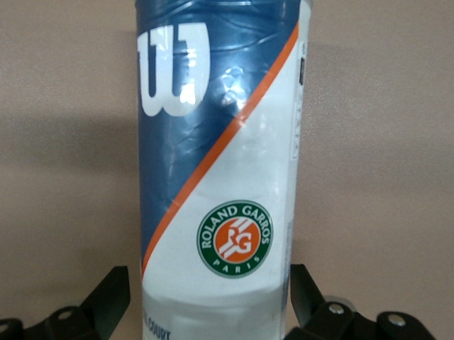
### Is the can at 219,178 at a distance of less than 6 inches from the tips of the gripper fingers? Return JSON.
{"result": true}

